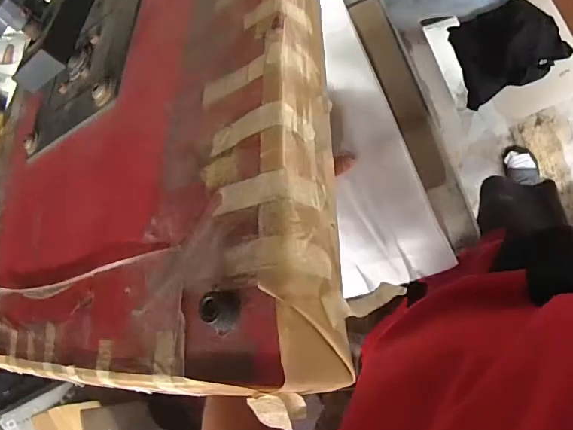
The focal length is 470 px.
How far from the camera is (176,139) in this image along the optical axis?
0.728ft

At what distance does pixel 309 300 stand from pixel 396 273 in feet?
1.388

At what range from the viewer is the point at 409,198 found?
20.45 inches

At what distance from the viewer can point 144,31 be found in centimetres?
28.8

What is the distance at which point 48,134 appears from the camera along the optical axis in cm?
33.2

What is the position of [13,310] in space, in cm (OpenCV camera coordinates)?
(-19.4, 7.6, 28.7)

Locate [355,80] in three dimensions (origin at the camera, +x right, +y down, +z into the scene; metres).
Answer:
(0.076, -0.148, 0.497)

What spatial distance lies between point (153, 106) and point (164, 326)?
0.406ft

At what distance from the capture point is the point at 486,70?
20.35 inches

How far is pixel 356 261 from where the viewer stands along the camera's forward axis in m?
0.581

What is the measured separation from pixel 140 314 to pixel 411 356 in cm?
27.1

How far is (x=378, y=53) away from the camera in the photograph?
0.479 meters

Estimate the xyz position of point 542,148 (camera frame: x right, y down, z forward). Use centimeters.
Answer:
(74.5, -17.0, 120.4)

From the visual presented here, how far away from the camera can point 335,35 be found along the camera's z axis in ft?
1.601

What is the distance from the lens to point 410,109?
482 millimetres
